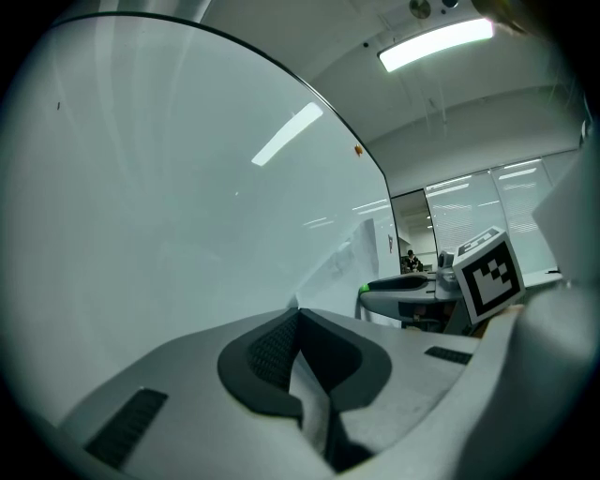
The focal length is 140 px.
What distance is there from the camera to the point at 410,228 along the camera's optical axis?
235.4 centimetres

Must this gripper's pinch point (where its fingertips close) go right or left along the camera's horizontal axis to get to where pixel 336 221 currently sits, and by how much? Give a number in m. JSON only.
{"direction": "right", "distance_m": 0.040}

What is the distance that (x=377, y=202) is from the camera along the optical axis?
0.36 metres

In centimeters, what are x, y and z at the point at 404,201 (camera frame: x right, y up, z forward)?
(189.7, 71.0, 217.7)

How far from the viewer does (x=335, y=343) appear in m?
0.07

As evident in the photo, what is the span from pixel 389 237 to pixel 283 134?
0.41 meters

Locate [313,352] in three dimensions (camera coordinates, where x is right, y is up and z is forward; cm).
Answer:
(0.9, -7.7, 8.2)

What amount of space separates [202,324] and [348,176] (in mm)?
286

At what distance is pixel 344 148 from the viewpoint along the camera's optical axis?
0.861 feet

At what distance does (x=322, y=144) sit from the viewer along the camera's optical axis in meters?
0.20

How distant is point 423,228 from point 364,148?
2725 mm

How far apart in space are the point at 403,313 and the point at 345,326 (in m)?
0.12

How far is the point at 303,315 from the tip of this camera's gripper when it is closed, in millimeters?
15

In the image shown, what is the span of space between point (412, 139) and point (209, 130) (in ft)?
9.93

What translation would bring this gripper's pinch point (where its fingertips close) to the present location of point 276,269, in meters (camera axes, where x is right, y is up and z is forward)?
(-0.027, 0.030, -0.001)

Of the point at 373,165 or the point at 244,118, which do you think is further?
the point at 373,165

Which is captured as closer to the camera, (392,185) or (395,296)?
(395,296)

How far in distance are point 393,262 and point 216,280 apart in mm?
480

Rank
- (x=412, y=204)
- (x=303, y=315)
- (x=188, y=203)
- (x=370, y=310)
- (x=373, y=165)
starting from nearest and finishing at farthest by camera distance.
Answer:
(x=188, y=203)
(x=303, y=315)
(x=370, y=310)
(x=373, y=165)
(x=412, y=204)

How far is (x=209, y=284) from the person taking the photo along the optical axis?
74 millimetres

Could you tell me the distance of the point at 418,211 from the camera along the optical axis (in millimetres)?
2077

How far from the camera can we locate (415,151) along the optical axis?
5.656 ft

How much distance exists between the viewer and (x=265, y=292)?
3.92 inches

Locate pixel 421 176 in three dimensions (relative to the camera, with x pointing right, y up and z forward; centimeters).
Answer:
(196.8, 103.0, 175.9)

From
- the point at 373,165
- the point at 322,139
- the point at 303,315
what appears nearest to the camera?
the point at 303,315

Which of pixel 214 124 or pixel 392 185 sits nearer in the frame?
pixel 214 124

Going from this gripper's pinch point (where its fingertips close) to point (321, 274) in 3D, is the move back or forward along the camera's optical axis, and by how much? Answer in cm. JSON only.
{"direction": "forward", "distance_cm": 3.6}
